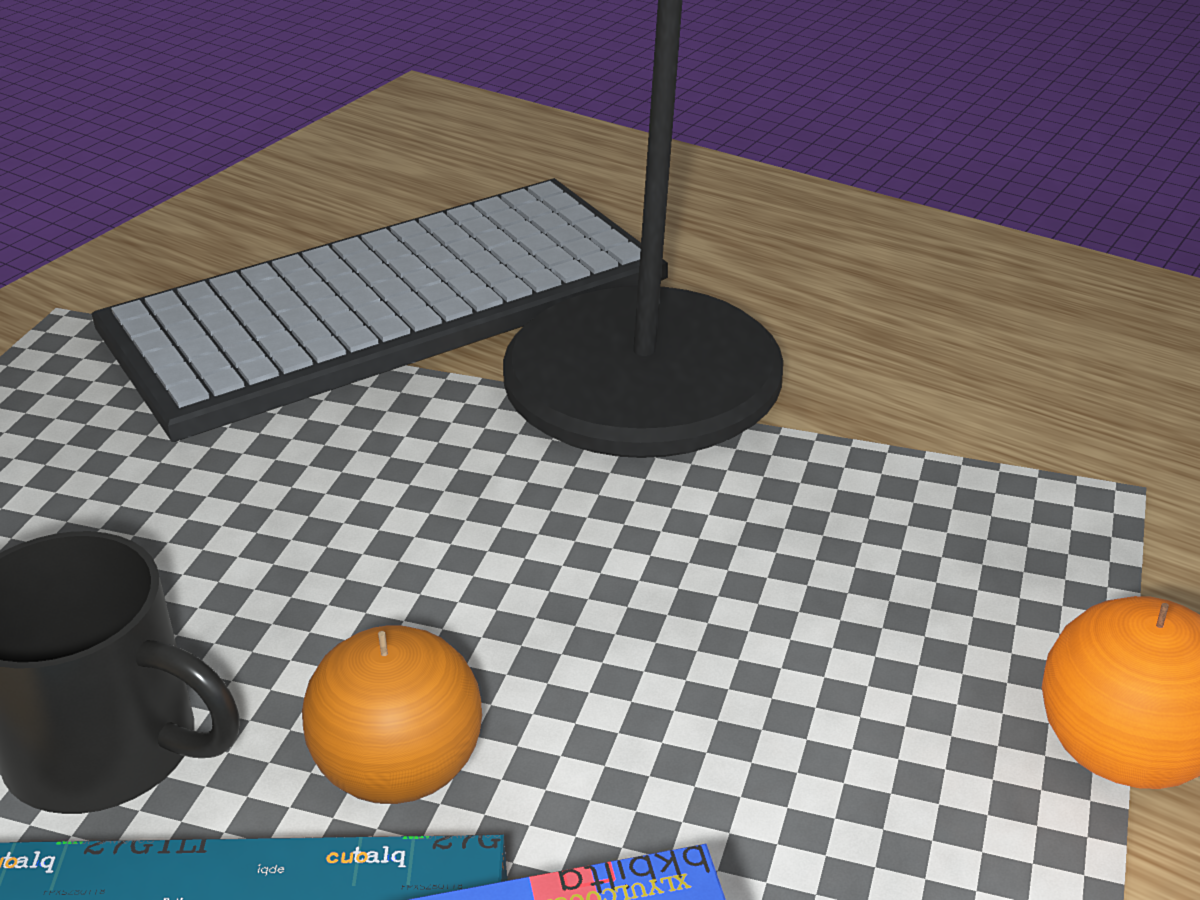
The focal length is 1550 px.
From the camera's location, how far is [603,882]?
46.9 cm

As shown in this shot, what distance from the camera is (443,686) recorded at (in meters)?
0.565

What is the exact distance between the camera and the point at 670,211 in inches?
38.68

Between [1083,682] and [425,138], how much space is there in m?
0.664

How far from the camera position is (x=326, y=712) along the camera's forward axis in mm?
561

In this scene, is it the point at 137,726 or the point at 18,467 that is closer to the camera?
the point at 137,726

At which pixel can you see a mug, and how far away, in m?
(103, 693), 0.562 m

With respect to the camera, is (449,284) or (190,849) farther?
(449,284)

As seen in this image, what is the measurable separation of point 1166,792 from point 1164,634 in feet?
0.236

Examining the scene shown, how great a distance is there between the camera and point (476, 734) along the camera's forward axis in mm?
581

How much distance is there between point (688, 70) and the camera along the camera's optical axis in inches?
119.44

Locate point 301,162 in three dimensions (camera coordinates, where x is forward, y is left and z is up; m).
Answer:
(1.049, 0.203, 0.195)

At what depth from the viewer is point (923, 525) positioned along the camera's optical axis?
2.365 ft

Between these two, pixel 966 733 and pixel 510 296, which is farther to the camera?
pixel 510 296

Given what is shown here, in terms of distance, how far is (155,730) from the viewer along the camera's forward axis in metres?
0.589

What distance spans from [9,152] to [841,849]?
259.2 cm

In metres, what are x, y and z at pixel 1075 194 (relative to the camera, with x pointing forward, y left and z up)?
(2.583, -0.794, 0.427)

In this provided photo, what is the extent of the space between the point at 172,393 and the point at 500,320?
0.594 ft
